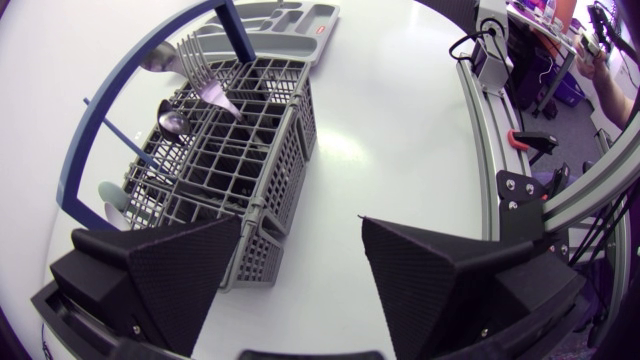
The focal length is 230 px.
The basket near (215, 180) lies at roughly 16 cm from the camera.
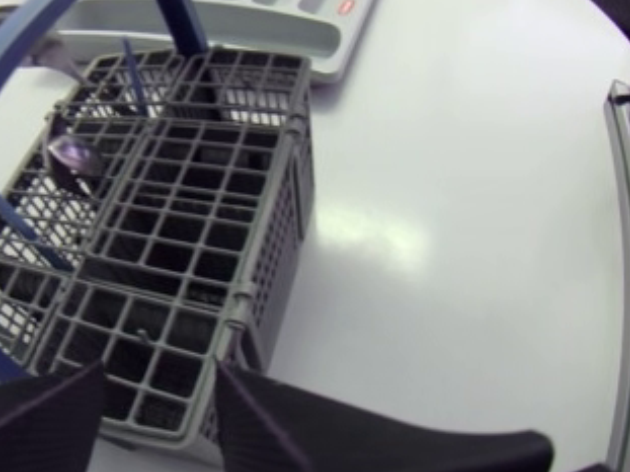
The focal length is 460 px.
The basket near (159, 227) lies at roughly 19 cm from the camera.
